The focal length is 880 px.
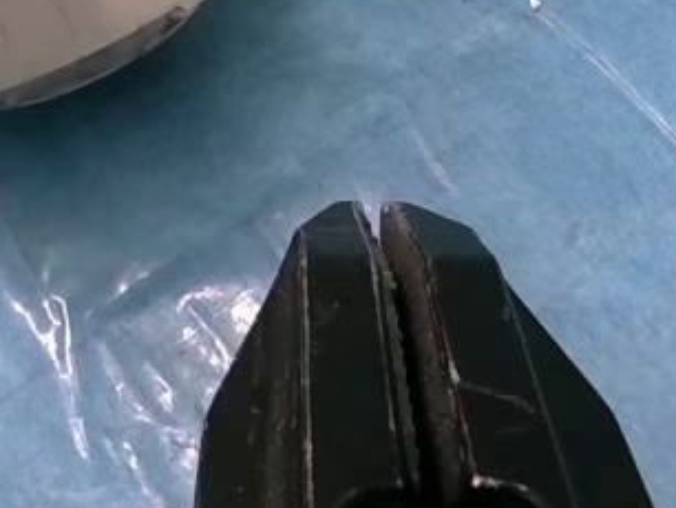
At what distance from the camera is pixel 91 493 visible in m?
0.145

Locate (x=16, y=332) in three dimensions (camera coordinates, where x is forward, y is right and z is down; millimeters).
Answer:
(156, -58, 14)

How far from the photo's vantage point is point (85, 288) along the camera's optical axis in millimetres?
157

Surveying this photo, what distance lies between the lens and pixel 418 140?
16.2cm

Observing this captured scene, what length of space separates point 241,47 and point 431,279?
0.108 meters

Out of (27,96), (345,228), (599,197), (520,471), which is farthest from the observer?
(599,197)

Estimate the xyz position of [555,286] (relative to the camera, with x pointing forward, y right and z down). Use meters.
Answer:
(0.151, 0.036, 0.005)

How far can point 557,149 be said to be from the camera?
0.524ft

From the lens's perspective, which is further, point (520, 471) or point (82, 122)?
point (82, 122)

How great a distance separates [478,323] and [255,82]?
0.107 m

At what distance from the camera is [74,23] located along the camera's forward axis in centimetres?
12.4

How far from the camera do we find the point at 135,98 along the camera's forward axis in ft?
0.556

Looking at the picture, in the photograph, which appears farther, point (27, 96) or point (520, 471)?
point (27, 96)

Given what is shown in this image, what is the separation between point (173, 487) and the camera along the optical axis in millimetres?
144

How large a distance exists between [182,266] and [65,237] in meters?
0.024

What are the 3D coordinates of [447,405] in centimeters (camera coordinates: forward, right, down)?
(6.7, 0.8, 1.1)

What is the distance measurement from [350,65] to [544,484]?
0.392 ft

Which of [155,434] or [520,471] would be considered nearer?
[520,471]

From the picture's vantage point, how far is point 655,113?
16.2 cm

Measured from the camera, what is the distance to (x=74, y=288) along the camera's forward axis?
15.8 centimetres

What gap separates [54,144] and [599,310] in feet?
0.342

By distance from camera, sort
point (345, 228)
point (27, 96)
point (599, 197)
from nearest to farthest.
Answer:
point (345, 228), point (27, 96), point (599, 197)
